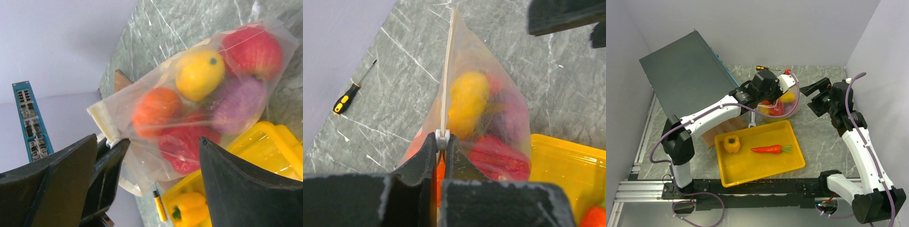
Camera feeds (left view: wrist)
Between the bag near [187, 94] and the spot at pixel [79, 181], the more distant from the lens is the bag near [187, 94].
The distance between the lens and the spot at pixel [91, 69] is 83.4 centimeters.
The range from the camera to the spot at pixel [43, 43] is 61.4 centimeters.
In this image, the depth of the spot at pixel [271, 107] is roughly 31.7 centimeters.
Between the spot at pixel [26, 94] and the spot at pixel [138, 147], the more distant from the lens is the spot at pixel [26, 94].
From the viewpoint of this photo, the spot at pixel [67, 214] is 9.9 centimeters away.
